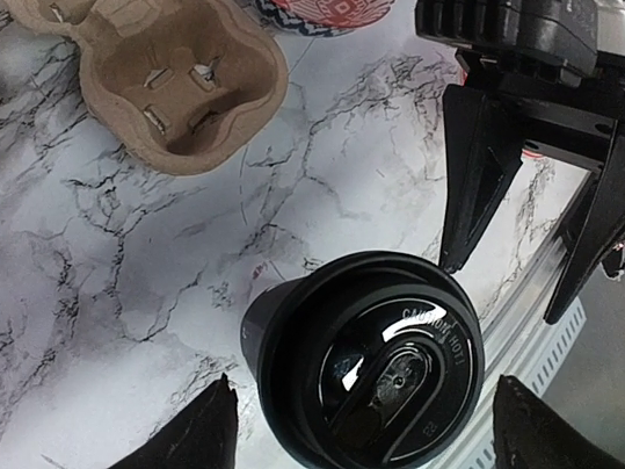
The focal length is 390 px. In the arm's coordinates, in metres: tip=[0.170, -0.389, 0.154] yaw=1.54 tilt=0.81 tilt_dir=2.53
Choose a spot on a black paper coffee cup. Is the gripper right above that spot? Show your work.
Black paper coffee cup: pixel (362, 350)
Spot straight below the gripper: (333, 387)
Offset right in the image ≈ 0.009 m
Offset up in the image ≈ 0.011 m
Image right, in the arm's axes = (cos(yaw), sin(yaw)) = (cos(1.54), sin(1.54)) = (0.031, 1.000)
Image up, in the arm's axes = (-sin(yaw), cos(yaw)) = (-1.000, 0.031)
Move = offset right × image right + offset up × image up = 0.009 × (0.031, 1.000) + 0.011 × (-1.000, 0.031) = (-0.011, 0.009) m
Goal = tip + move = (0.170, -0.389) + (-0.011, 0.009) = (0.159, -0.380) m
Distance to move = √((-0.011)² + 0.009²) = 0.014 m
Lined up (within 0.02 m)? 0.014 < 0.02, so yes
